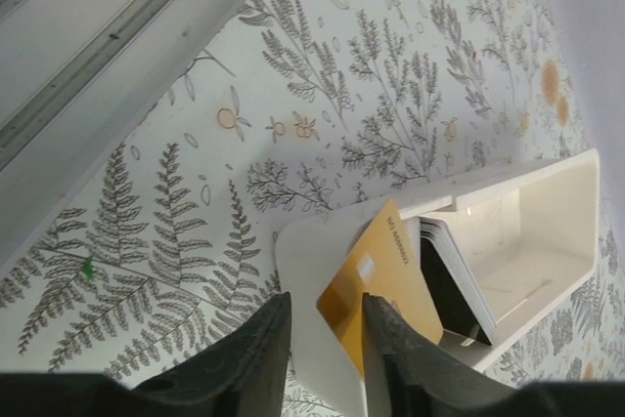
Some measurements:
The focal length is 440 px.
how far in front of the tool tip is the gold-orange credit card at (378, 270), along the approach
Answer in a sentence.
Moving straight along its axis, the tool tip reaches the level of the gold-orange credit card at (378, 270) after 1.9 centimeters.

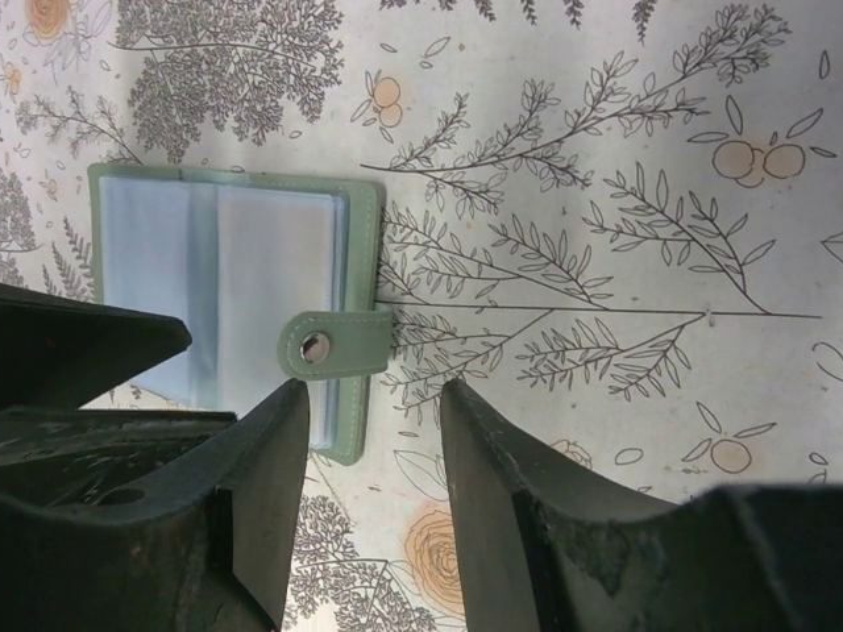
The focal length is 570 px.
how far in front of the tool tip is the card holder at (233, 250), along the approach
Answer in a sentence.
Moving straight along its axis, the tool tip reaches the level of the card holder at (233, 250) after 8.3 centimeters.

